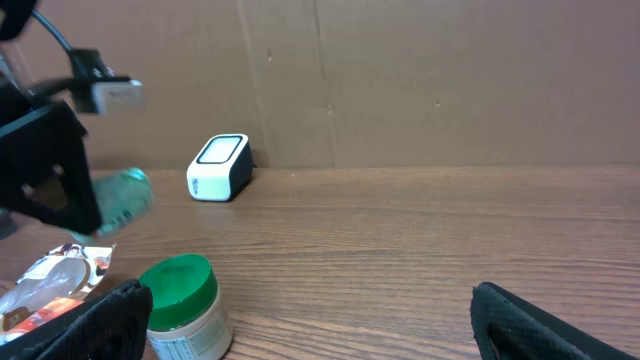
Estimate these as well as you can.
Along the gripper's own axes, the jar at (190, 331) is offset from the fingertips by 103 millimetres to the left, 149 millimetres down and 113 millimetres forward.
